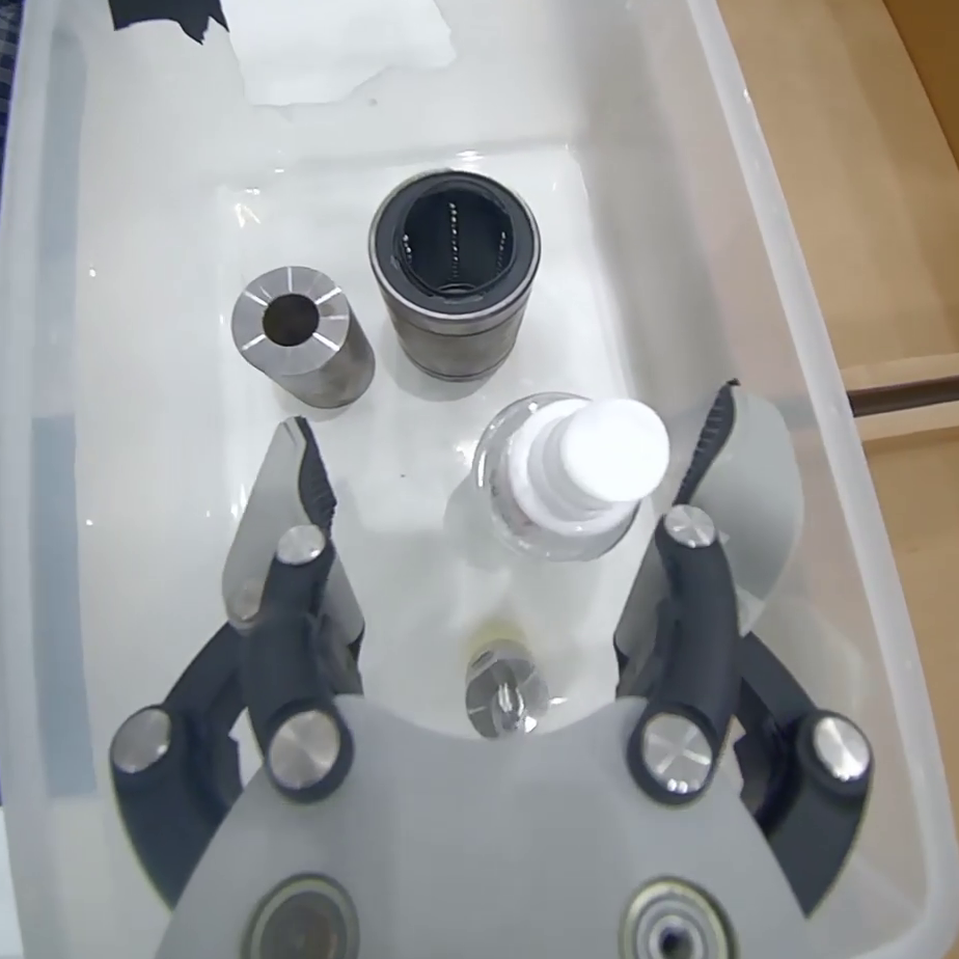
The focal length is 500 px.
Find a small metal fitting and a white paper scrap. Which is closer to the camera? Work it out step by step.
Small metal fitting: pixel (502, 687), depth ≈ 14.4 cm
White paper scrap: pixel (333, 25), depth ≈ 16.4 cm
Depths: 14.4 < 16.4
Closer: small metal fitting
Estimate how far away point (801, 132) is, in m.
0.25
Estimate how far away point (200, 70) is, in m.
0.17
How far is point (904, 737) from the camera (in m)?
0.10
